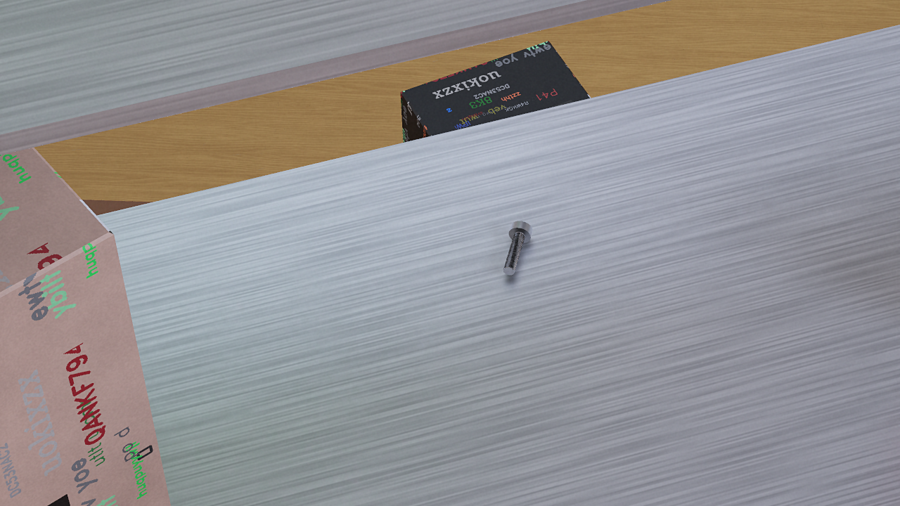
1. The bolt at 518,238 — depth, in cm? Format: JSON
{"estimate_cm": 73.2}
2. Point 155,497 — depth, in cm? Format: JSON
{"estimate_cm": 59.2}
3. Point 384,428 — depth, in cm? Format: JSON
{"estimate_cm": 68.8}
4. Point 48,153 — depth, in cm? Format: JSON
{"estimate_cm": 229.9}
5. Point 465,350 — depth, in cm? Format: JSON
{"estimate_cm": 70.8}
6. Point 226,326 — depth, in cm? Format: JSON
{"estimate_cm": 71.7}
